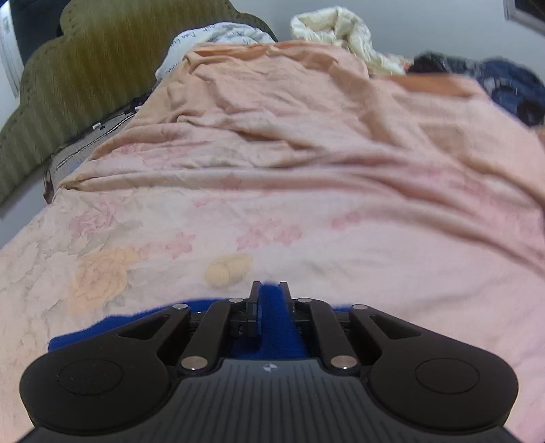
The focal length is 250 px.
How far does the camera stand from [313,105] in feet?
1.178

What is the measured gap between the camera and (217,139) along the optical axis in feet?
1.060

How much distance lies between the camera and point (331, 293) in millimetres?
165

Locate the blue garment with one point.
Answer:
(272, 327)

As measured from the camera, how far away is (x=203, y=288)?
0.621ft

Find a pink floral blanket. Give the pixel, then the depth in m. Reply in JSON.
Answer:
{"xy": [306, 170], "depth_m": 0.244}

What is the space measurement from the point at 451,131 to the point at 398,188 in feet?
0.407

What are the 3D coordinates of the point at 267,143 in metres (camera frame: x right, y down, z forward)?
(-0.002, -0.098, 0.291)

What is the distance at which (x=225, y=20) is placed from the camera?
1249mm

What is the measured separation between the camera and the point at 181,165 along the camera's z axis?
301 millimetres

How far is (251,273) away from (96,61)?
1.348 meters

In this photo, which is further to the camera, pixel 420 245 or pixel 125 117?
pixel 125 117

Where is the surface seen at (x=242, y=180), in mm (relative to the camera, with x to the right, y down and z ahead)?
(-27, -47, 258)

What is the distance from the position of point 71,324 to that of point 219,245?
0.179 metres

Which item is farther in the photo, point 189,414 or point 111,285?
point 111,285

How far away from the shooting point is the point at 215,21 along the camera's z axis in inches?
47.52

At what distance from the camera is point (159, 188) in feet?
0.974

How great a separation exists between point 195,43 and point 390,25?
53.29 inches

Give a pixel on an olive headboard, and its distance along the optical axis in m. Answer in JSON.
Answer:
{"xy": [75, 78], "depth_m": 0.794}

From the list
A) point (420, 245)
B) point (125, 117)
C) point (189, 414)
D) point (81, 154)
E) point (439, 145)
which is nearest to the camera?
point (189, 414)
